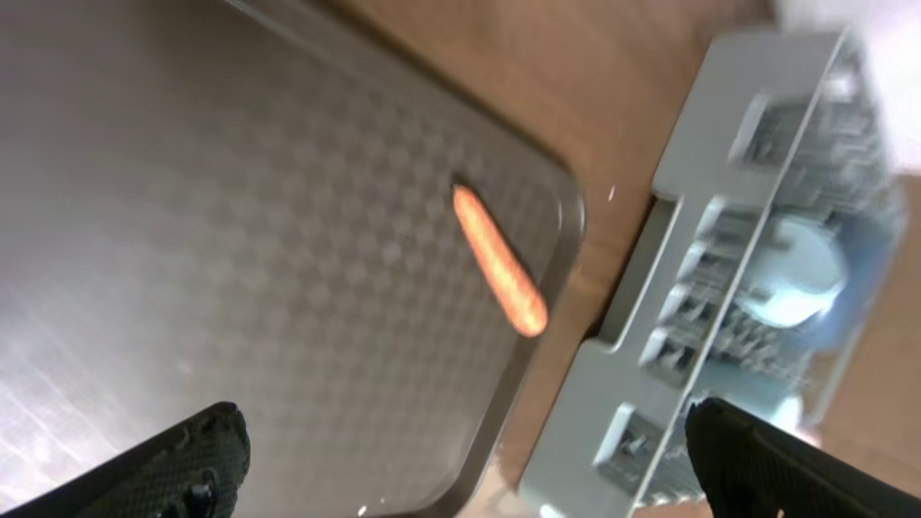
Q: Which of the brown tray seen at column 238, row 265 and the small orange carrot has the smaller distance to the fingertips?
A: the brown tray
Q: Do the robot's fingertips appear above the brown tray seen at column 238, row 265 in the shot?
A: no
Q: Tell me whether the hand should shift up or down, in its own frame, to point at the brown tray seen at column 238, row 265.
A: down
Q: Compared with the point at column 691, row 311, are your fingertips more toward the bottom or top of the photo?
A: bottom
